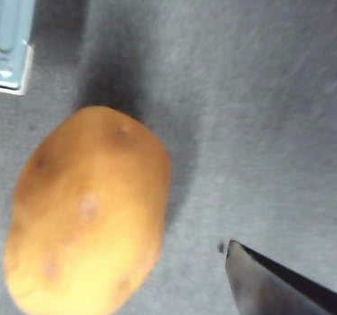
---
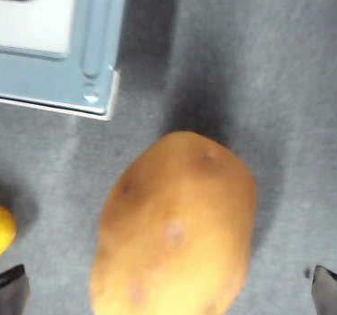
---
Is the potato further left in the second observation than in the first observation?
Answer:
No
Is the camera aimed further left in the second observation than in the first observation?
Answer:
Yes
